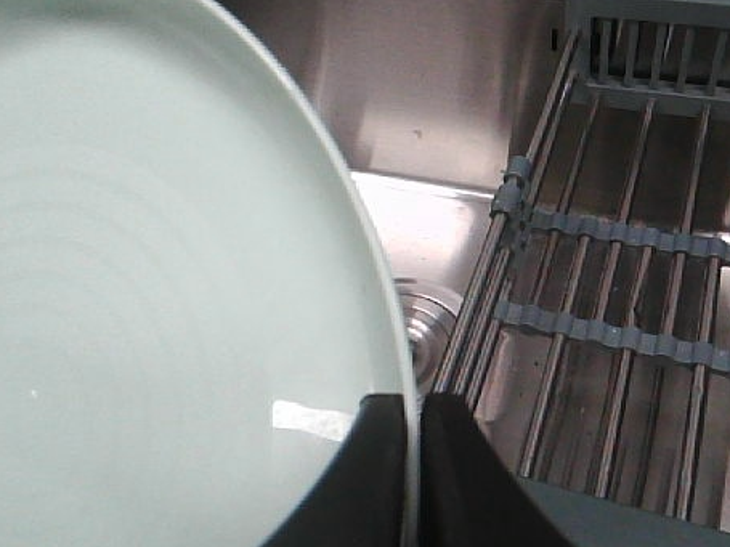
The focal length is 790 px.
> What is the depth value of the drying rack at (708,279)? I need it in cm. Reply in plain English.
The scene depth at the drying rack at (708,279) is 44.8 cm.
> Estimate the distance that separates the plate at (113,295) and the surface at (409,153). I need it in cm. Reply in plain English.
The actual distance between the plate at (113,295) and the surface at (409,153) is close to 47.8 cm.
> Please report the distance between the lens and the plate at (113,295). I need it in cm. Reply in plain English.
The plate at (113,295) sits 17.1 cm from the camera.
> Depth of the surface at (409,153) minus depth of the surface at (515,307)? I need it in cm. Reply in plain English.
Measured from the camera, the surface at (409,153) sits behind the surface at (515,307) by 23.4 cm.
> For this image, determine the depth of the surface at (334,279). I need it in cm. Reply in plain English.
The surface at (334,279) is at a depth of 15.6 cm.
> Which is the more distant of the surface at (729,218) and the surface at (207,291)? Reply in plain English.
Of the surface at (729,218) and the surface at (207,291), the one farther from the camera is the surface at (729,218).
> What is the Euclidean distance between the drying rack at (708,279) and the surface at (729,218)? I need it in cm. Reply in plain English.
The estimated distance from the surface at (729,218) to the drying rack at (708,279) is 7.7 cm.
